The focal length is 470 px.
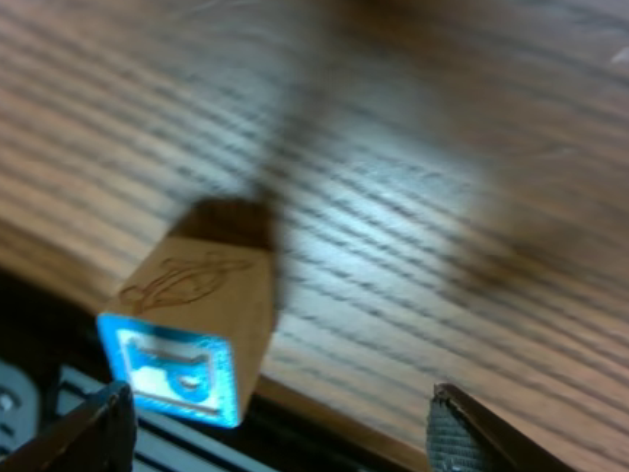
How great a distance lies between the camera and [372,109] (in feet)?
0.300

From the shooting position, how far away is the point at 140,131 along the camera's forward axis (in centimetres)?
10.5

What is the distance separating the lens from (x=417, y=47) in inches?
3.31

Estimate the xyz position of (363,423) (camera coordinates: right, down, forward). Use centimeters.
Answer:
(1.4, 5.6, 14.2)

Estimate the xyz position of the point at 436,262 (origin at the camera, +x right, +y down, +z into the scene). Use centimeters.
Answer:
(2.7, 0.6, 10.7)

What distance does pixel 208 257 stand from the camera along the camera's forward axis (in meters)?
0.111

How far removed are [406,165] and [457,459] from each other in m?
0.055

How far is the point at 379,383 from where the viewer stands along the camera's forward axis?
0.433 ft

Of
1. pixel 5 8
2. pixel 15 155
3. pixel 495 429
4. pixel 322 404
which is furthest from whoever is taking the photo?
pixel 322 404

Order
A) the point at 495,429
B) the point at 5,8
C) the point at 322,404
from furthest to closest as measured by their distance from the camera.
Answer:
the point at 322,404
the point at 5,8
the point at 495,429

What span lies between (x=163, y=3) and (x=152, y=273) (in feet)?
0.185

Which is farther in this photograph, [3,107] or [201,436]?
[201,436]

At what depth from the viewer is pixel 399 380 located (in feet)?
0.425

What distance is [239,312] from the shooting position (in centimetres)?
9.9

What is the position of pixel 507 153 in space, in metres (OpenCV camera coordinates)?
(0.036, -0.015, 0.091)

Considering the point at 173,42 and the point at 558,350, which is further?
the point at 558,350

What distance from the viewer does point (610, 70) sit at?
0.080 m

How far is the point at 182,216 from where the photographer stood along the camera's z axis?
0.115 m

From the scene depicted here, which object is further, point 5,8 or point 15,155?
point 15,155

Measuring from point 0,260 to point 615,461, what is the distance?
183 mm

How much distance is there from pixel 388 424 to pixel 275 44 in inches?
4.28

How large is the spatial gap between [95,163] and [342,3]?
0.228 ft

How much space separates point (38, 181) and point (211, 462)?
9.5cm
